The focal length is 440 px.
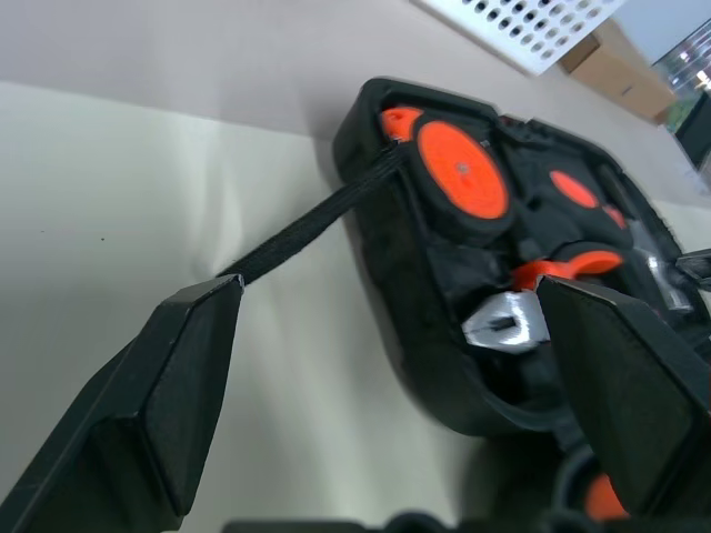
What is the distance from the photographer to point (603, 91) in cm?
54.1

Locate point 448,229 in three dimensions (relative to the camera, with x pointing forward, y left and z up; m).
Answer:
(0.149, -0.031, 0.013)

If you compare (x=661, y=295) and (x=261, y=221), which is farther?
(x=661, y=295)

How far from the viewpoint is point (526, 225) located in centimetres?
18.6

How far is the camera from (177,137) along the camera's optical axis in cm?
13.3

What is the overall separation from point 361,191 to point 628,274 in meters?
0.162

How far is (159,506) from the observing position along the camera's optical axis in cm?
6.6

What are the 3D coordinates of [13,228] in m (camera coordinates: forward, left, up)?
(0.095, 0.076, 0.009)

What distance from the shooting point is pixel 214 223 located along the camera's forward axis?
0.408 feet

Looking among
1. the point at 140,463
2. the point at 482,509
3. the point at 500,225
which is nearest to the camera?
the point at 140,463

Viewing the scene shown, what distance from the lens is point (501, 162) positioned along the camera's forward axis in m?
0.208

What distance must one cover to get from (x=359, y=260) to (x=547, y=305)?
0.226 feet

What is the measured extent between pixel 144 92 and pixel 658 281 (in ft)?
0.892

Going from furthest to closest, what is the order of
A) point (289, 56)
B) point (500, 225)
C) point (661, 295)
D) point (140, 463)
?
point (661, 295), point (289, 56), point (500, 225), point (140, 463)

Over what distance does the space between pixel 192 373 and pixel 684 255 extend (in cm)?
32.2

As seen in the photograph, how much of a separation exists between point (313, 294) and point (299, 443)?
0.043 metres

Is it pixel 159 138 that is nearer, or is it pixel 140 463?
pixel 140 463

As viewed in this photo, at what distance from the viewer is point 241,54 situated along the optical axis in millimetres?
172

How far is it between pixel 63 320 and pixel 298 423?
0.058m

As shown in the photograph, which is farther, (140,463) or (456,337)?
(456,337)

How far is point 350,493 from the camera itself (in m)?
0.110

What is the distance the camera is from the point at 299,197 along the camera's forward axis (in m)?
0.151

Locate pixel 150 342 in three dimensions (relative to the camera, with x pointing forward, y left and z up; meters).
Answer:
(0.069, 0.033, -0.012)
